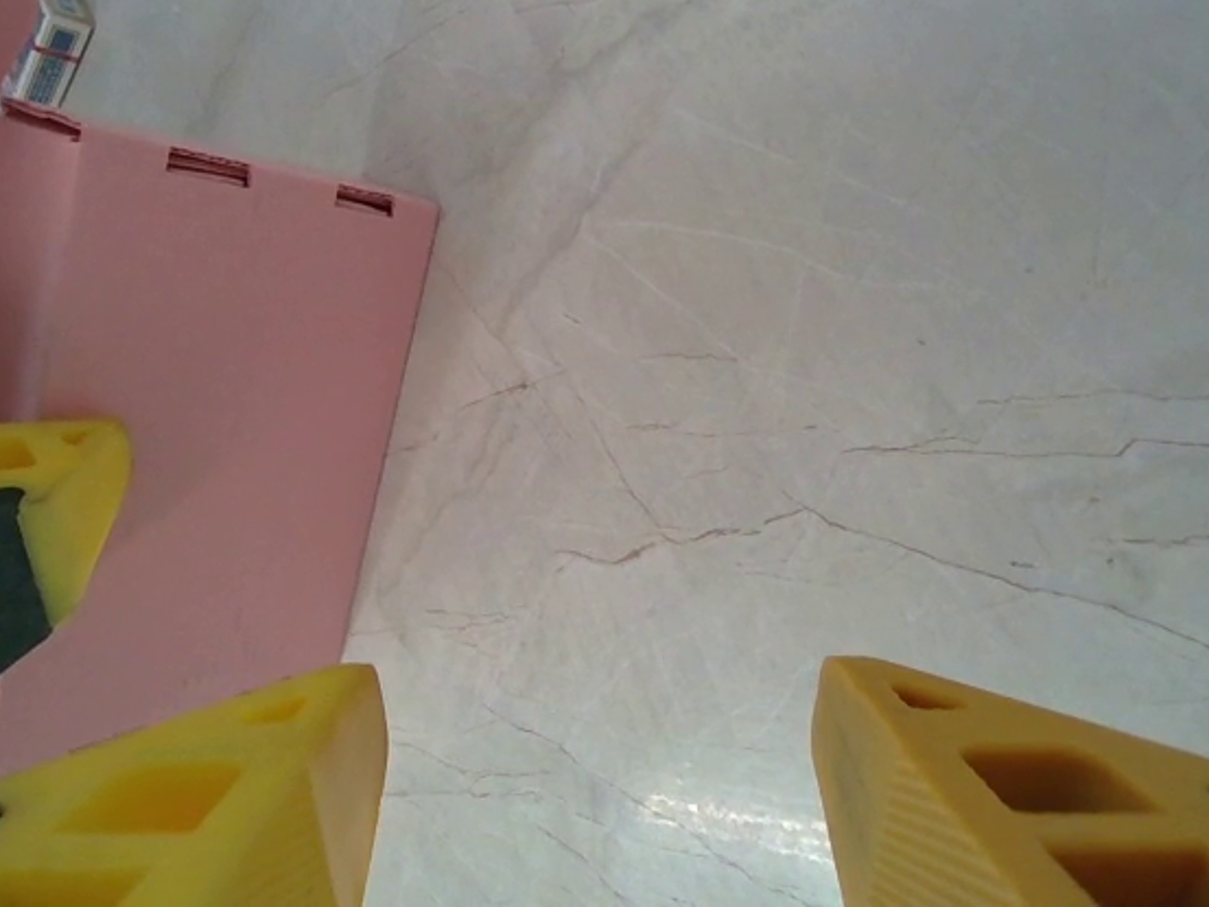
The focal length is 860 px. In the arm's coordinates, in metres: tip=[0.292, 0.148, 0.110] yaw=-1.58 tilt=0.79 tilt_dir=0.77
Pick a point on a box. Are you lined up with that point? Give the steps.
Box: pixel (210, 300)
Where the gripper would land if lowered straight down: (879, 584)
Gap right in the picture: about -0.134 m
Gap up in the picture: about 0.065 m
Picture right, in the arm's axes = (cos(yaw), sin(yaw)) = (cos(-1.58), sin(-1.58)) = (-0.009, -1.000)
Picture up, in the arm's axes = (-sin(yaw), cos(yaw)) = (1.000, -0.009)
Move = gap right * picture right + gap up * picture up = -0.134 * (-0.009, -1.000) + 0.065 * (1.000, -0.009) = (0.066, 0.133) m
Goal = tip + move = (0.292, 0.148) + (0.066, 0.133) = (0.358, 0.281) m
Length of the move = sqrt(0.066^2 + 0.133^2) = 0.148 m
Lined up (within 0.02 m)? 0.148 >= 0.02, so no
